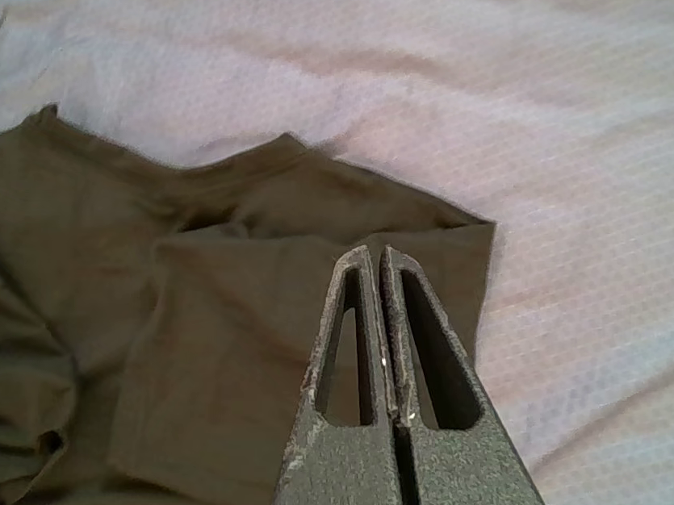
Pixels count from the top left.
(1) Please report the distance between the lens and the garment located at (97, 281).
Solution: Roughly 0.363 m.
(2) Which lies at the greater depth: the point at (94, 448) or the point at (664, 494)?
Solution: The point at (94, 448).
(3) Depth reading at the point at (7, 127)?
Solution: Roughly 0.415 m.
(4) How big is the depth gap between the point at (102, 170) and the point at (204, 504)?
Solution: Roughly 0.056 m.
